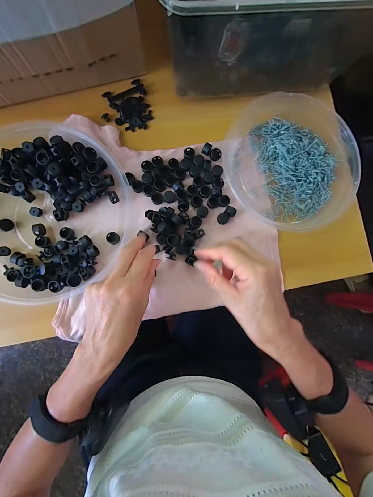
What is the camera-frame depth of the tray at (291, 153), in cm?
31.8
